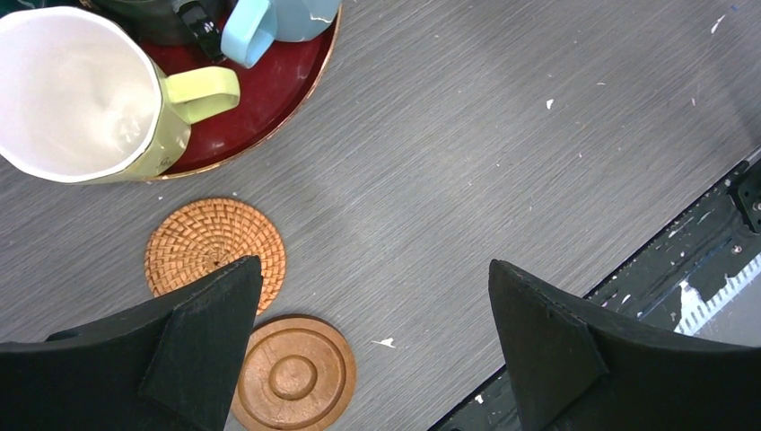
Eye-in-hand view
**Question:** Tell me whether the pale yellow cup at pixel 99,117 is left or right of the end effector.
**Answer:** left

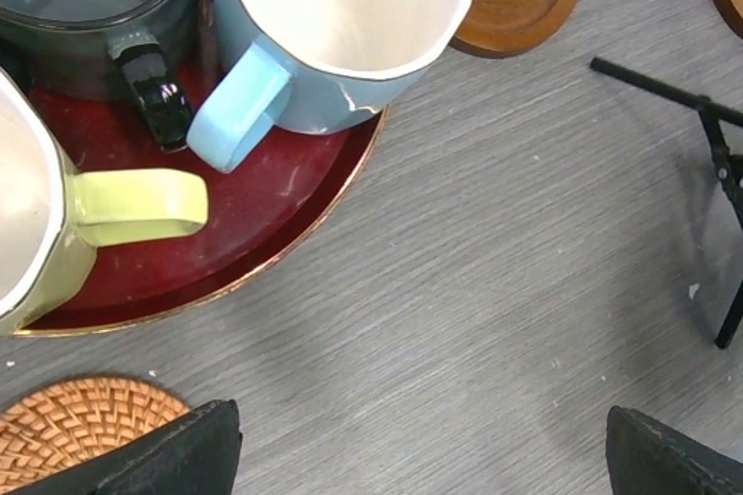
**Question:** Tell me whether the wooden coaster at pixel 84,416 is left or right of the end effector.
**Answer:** left

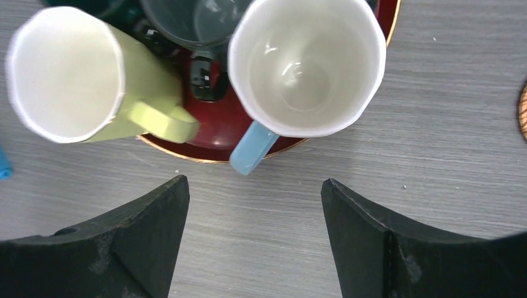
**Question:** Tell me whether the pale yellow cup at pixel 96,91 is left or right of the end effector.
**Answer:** left

